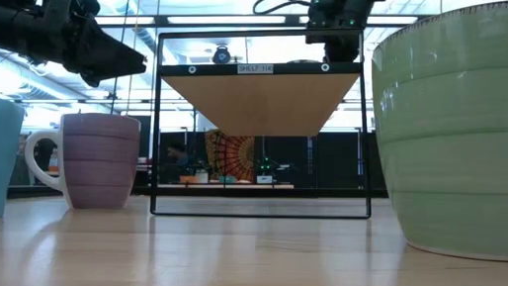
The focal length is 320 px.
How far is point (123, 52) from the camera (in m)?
0.425
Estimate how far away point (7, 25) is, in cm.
39.6
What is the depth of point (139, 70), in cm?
47.1
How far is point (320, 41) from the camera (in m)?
0.676
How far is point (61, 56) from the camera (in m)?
0.412
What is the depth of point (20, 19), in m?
0.400
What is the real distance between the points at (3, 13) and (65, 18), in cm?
11.7
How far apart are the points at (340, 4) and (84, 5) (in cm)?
48.3
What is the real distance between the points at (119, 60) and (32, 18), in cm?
11.4
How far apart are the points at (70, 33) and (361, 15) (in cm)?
50.5
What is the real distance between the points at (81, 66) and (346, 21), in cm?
47.6
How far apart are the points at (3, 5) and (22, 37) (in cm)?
4.8
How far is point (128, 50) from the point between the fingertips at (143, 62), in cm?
3.1
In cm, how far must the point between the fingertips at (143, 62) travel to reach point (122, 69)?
3.8
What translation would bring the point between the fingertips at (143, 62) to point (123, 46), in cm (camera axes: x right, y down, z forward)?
-1.7, -1.4, -3.1
